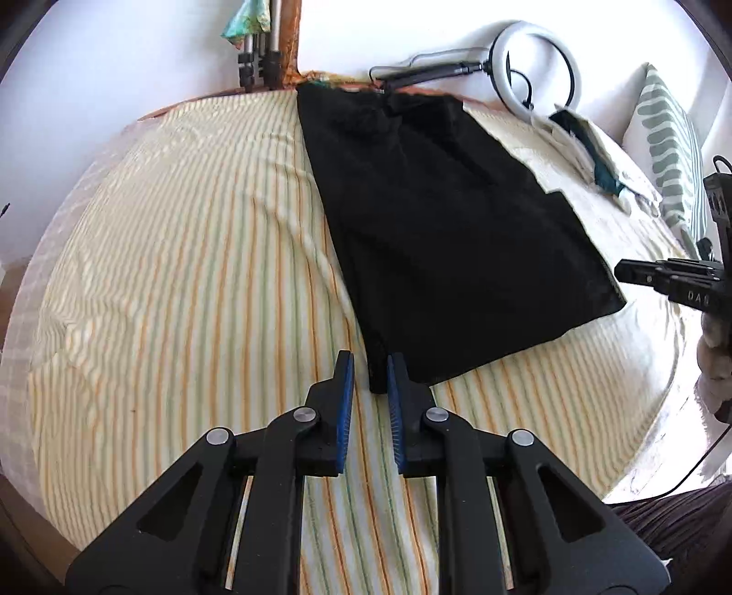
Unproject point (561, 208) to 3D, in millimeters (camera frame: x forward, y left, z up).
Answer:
(223, -193, 81)

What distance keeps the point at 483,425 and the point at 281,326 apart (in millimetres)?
115

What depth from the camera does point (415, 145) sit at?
0.810 ft

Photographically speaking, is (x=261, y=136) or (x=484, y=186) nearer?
(x=484, y=186)

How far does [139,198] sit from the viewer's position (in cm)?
18.9

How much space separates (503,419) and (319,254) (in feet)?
0.461

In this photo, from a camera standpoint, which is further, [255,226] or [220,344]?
[255,226]

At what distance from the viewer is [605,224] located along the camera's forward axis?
10.12 inches

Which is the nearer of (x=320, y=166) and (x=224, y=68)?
(x=320, y=166)

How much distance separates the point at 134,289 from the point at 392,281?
0.552ft

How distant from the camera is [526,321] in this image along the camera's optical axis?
0.484ft

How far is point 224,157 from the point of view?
226mm

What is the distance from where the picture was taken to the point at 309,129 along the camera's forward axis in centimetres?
24.9

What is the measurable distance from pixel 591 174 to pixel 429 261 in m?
0.363

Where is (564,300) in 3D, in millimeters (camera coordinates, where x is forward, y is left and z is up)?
(158, -134, -7)

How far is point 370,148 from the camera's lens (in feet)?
0.767

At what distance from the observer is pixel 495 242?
0.176 meters

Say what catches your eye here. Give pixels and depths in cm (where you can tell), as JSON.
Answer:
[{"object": "patterned pillow", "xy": [673, 137]}, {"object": "black garment", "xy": [439, 238], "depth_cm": 17.1}, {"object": "striped bedsheet", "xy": [183, 298], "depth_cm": 14.2}]
